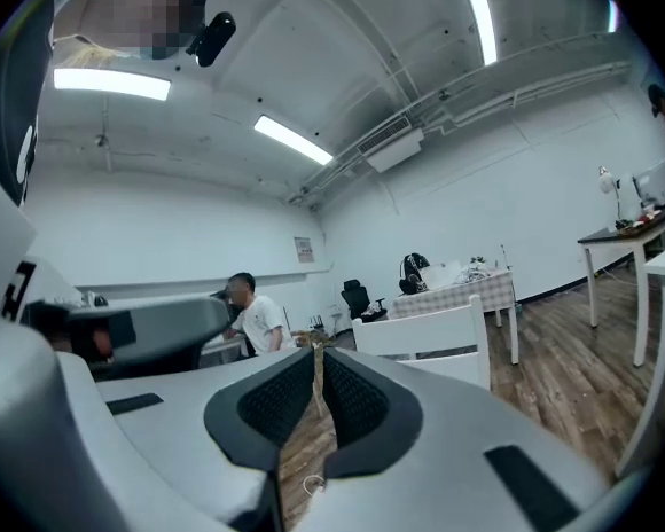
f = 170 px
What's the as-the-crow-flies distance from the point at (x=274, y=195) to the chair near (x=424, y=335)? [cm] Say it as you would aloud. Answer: Three hundred fifty-one centimetres.
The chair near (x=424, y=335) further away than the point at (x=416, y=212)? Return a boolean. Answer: False
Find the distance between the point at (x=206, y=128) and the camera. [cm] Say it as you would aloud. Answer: One hundred fifty-four centimetres.
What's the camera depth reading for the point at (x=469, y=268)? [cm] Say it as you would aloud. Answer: One hundred twenty-three centimetres.
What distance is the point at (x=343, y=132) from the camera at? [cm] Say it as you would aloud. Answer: Two hundred fifty centimetres.
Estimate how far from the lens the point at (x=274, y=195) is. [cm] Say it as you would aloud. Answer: Three hundred nineteen centimetres.
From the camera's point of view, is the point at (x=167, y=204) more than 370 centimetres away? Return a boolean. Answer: False
